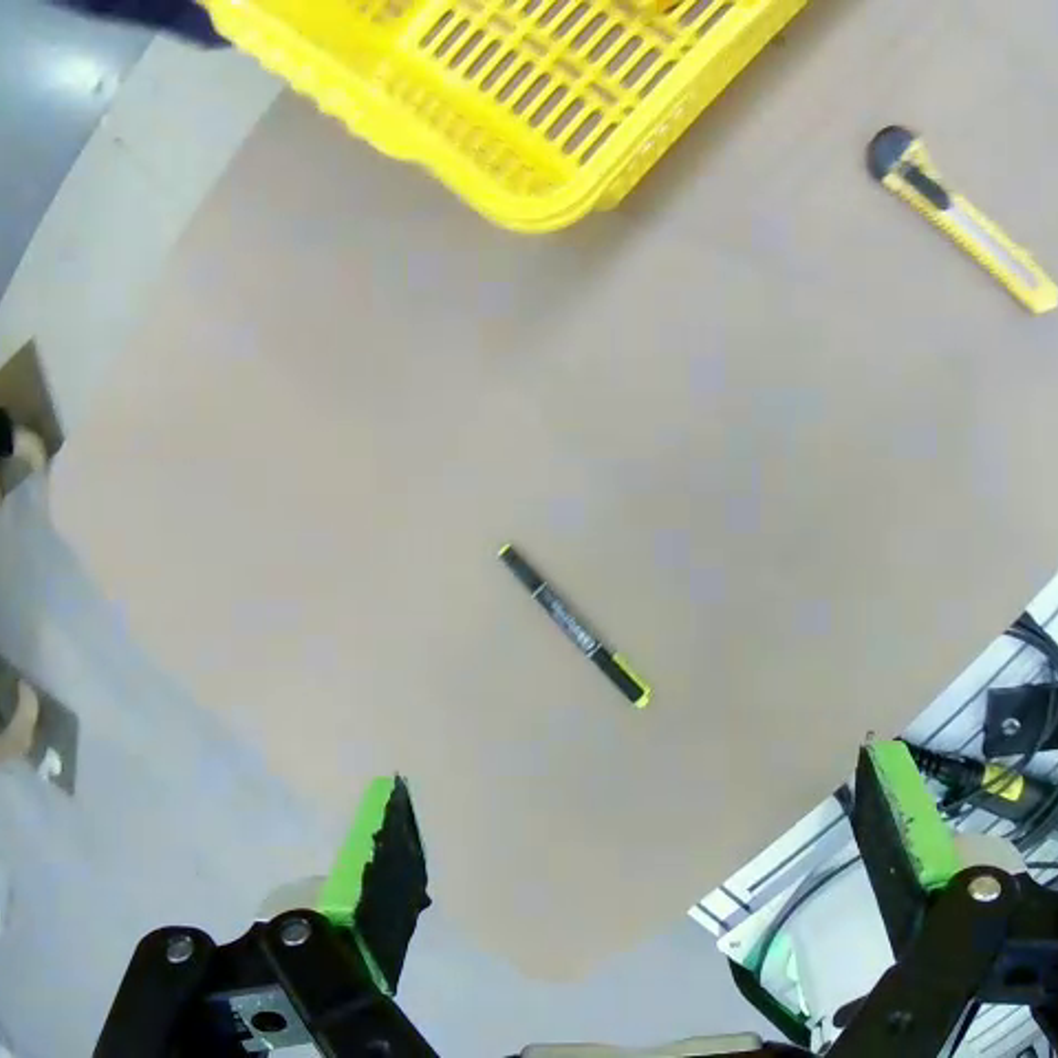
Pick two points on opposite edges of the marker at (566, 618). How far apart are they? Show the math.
Physical size ≈ 13.4 cm
Endpoints: (500, 551), (648, 702)
Size in pixels = √((648 − 500)² + (702 − 551)²) = 211 px
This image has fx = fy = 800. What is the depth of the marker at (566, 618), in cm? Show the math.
Depth = focal length × physical size ÷ size in pixels = 800 × 13.4 ÷ 211 = 50.8 cm
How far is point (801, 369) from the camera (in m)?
0.45
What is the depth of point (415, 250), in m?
0.47
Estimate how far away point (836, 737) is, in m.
0.49
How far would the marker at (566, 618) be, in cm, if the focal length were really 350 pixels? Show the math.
Depth = focal length × physical size ÷ size in pixels = 350 × 13.4 ÷ 211 = 22.2 cm
